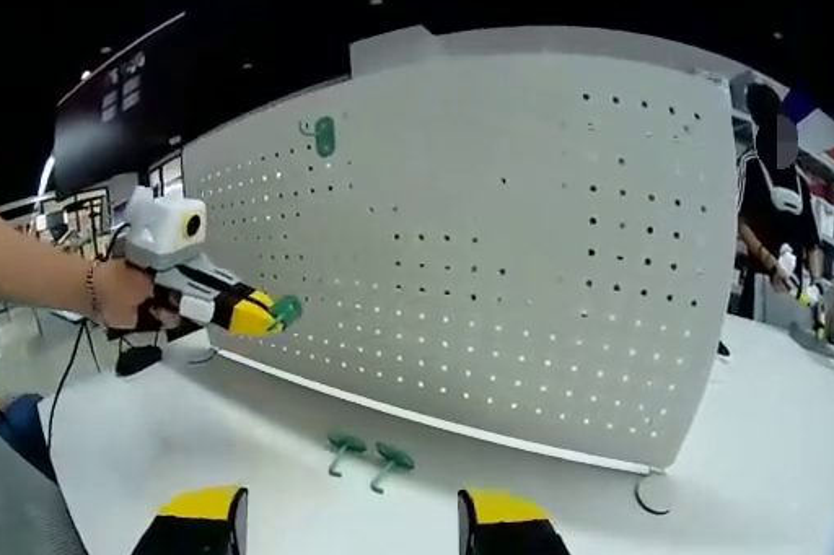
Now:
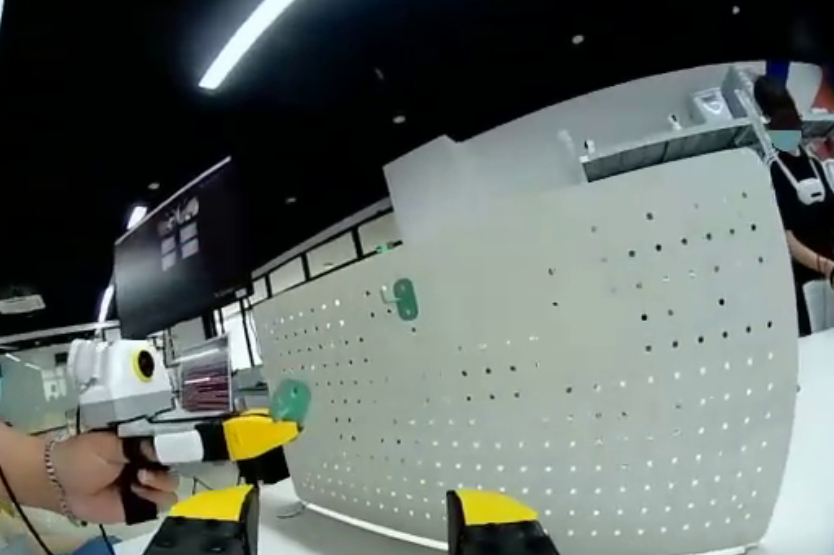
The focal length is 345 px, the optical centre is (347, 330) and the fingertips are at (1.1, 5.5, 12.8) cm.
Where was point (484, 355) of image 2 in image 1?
[418, 220]
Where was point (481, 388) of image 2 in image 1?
[410, 254]
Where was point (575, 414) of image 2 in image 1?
[505, 298]
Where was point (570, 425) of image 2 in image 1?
[498, 309]
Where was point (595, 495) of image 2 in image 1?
[510, 383]
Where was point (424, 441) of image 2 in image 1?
[347, 303]
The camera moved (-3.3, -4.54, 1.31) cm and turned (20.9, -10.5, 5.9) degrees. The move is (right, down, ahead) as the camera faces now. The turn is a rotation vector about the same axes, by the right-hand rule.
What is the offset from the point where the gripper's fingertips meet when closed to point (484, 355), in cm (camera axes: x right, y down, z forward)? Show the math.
Match in image 1: (418, 220)
Lens distortion: too large to triangulate
Depth ~ 30.9 cm
Right of the camera ~ 13.0 cm
Down from the camera ~ 2.4 cm
Offset = (right, down, depth) - fingertips = (13.0, 2.4, 30.9) - (1.1, 5.5, 12.8) = (11.9, -3.1, 18.1) cm
Would closing now pinch that exact spot? no
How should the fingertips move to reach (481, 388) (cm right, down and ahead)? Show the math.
Match in image 1: (410, 254)
Lens distortion: too large to triangulate
Depth ~ 31.5 cm
Right of the camera ~ 13.0 cm
Down from the camera ~ 5.7 cm
Offset = (right, down, depth) - fingertips = (13.0, 5.7, 31.5) - (1.1, 5.5, 12.8) = (11.9, 0.2, 18.7) cm
Would closing now pinch that exact spot? no
